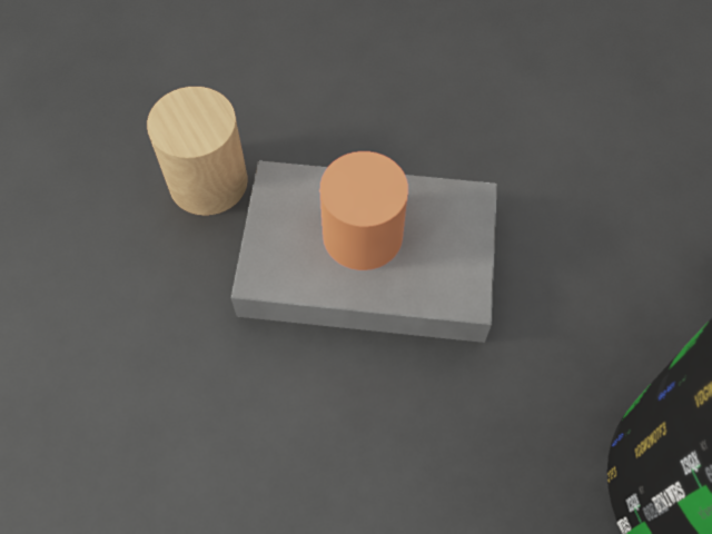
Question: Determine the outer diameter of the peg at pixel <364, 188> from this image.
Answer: 2.9 centimeters

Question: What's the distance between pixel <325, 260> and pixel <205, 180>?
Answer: 5.4 centimeters

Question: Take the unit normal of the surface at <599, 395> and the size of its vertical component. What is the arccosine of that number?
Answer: 0 deg

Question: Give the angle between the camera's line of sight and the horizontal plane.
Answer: 63 deg

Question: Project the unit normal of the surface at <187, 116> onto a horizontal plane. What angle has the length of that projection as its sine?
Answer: 0 deg

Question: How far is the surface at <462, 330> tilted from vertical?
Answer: 0 deg

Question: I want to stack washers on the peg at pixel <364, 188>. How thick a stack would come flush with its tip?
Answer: 3.2 centimeters

